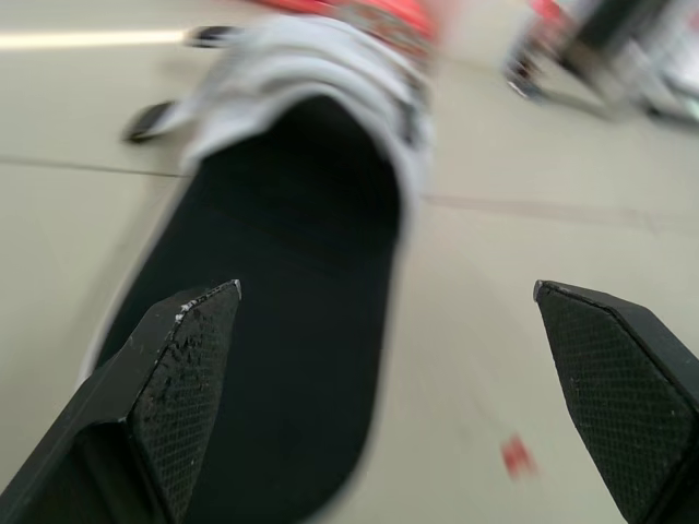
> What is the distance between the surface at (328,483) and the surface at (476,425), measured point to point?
Approx. 0.057 metres.
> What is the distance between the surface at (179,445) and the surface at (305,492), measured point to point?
Approx. 0.057 metres.
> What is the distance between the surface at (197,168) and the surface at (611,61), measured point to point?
Approx. 0.504 metres.
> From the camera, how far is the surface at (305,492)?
Approx. 0.112 metres.
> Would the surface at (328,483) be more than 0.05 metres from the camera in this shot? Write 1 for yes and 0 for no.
1
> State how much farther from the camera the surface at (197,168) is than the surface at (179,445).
Approx. 0.095 metres.
